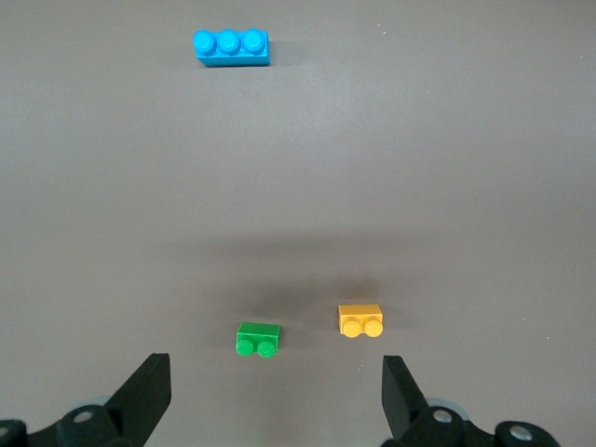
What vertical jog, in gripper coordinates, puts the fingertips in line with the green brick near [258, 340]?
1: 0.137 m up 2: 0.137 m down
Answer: 2
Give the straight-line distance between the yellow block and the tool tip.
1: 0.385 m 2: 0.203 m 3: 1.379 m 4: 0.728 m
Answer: 1
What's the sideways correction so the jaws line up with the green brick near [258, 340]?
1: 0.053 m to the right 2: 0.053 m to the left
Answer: 2
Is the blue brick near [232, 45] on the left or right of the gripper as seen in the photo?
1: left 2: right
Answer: 1
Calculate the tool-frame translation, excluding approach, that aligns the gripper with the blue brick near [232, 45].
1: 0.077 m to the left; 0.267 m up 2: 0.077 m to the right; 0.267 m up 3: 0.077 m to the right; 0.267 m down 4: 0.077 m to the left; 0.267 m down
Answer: 1
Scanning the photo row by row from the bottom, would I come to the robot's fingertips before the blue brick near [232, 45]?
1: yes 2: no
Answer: 1
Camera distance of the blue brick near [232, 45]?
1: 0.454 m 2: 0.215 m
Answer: 1
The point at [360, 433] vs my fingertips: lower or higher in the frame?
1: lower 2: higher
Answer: 1
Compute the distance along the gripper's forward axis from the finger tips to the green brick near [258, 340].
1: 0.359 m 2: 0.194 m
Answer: 1
